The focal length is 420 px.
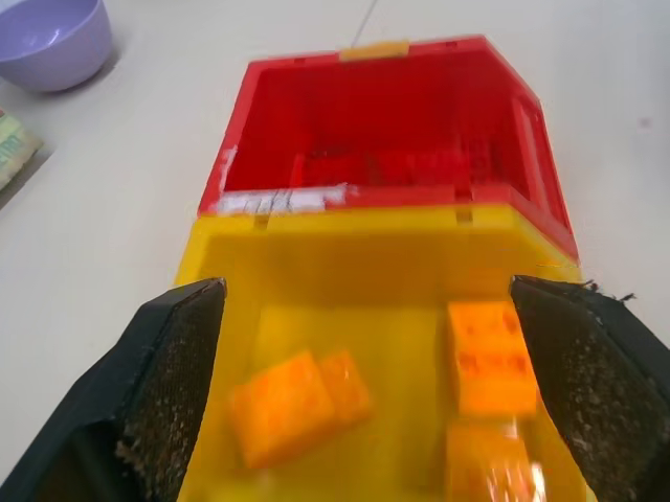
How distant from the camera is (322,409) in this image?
6.81 inches

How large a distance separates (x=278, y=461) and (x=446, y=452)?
0.241ft

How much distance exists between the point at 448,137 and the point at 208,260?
171mm

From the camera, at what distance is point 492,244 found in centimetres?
16.2

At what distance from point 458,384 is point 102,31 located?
0.465 metres

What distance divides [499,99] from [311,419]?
0.662 ft

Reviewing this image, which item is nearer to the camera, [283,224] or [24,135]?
[283,224]

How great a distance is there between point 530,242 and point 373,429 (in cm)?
11.0

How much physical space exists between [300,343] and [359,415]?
1.94 inches

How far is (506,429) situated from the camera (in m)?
0.170

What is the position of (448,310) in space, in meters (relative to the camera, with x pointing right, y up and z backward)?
(0.051, -0.026, -0.188)

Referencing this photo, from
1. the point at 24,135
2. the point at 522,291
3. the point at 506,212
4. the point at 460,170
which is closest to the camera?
the point at 522,291

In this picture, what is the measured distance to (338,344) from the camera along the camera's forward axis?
0.698 ft

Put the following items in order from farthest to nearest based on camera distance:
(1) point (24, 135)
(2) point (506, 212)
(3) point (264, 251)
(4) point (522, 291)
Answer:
(1) point (24, 135), (3) point (264, 251), (2) point (506, 212), (4) point (522, 291)

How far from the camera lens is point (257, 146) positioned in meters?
0.230

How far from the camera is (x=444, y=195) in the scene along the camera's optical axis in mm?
166

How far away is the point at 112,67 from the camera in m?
0.438

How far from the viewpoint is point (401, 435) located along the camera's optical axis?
189mm

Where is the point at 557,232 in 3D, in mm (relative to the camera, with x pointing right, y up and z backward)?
(96, 9, -178)

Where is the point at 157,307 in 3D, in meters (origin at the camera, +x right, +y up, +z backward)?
(-0.033, -0.010, -0.075)

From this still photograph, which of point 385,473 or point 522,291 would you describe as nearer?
point 522,291

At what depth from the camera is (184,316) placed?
7.6 centimetres

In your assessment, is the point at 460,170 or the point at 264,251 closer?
the point at 264,251
